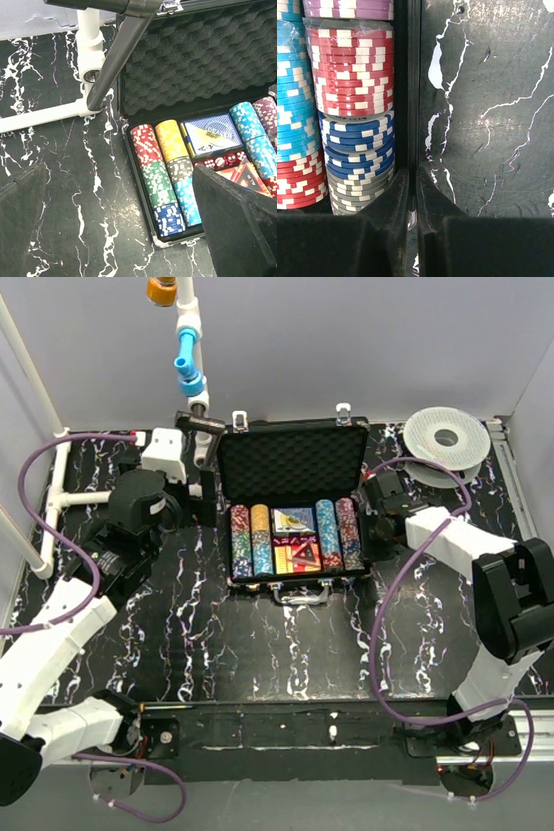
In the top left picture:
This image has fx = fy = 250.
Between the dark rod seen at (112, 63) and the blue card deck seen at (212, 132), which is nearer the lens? the dark rod
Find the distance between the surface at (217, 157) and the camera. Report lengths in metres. 0.429 m
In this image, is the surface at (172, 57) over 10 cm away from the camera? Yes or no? yes
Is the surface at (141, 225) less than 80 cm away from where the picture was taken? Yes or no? yes
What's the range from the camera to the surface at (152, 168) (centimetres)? 39.2 cm
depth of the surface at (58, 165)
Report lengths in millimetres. 428 mm
